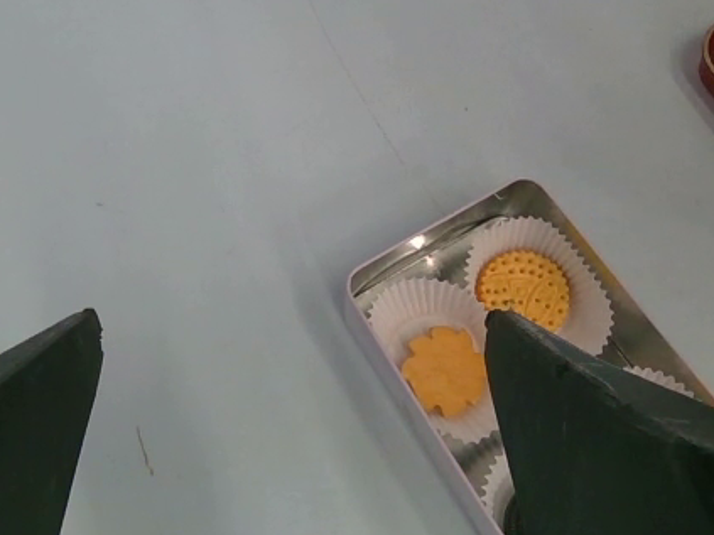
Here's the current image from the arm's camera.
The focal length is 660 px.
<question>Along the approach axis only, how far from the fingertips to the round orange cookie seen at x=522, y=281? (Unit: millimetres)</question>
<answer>123</answer>
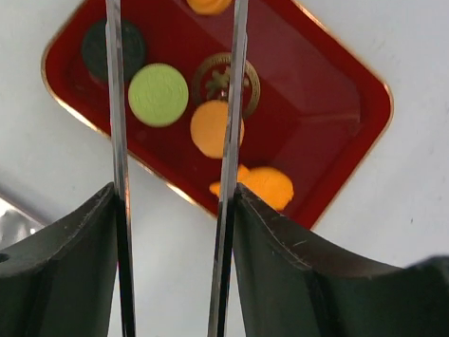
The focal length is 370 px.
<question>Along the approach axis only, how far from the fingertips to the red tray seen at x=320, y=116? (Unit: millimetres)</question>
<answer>129</answer>
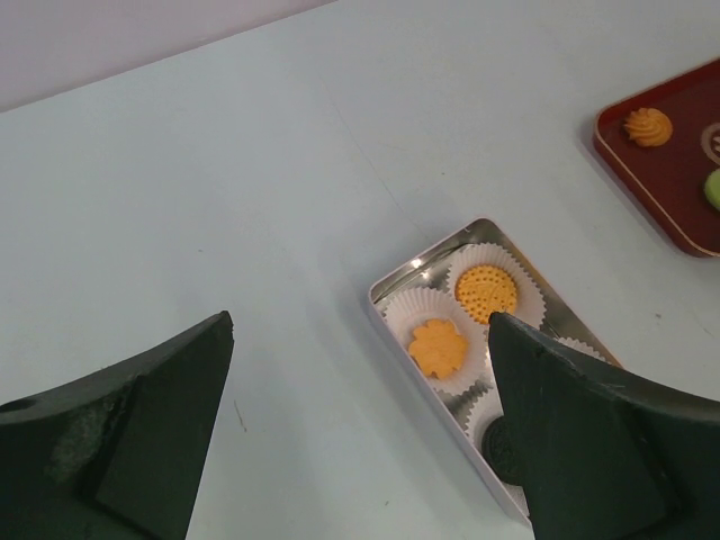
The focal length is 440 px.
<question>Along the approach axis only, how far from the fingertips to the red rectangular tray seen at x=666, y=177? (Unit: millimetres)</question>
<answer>234</answer>
